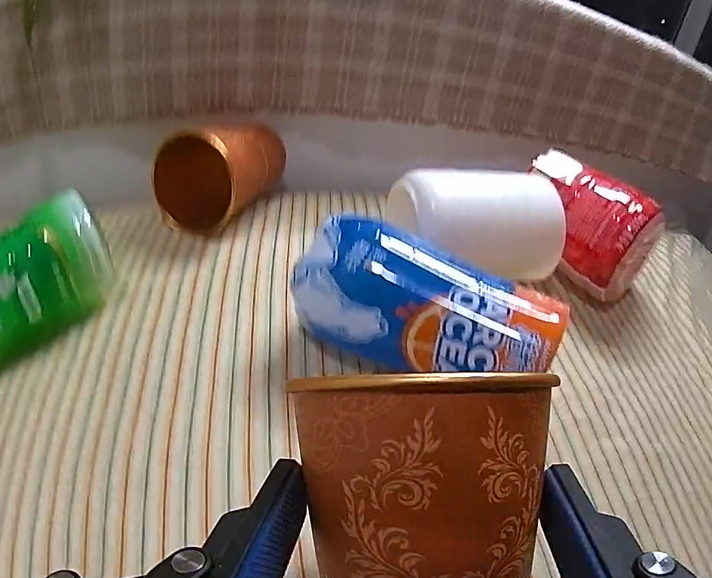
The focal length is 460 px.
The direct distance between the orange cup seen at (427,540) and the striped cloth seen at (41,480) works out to 7.1 inches.
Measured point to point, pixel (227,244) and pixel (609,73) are 13.9 inches apart.
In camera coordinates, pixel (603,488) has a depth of 7.5 inches.
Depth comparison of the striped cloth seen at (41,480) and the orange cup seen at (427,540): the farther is the striped cloth.
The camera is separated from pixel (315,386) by 3.8 inches.
